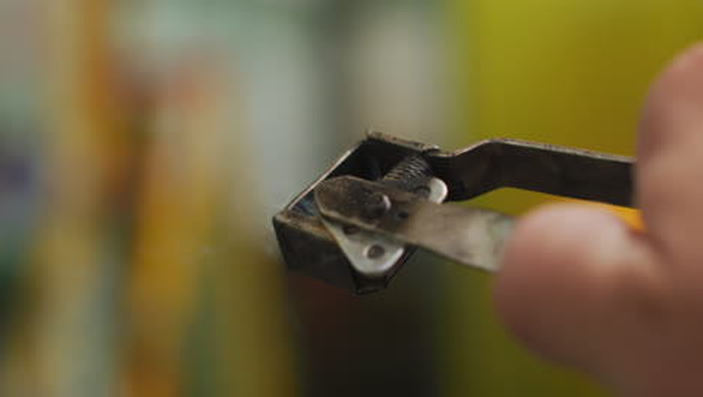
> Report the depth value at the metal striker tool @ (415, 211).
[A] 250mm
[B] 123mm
[B] 123mm
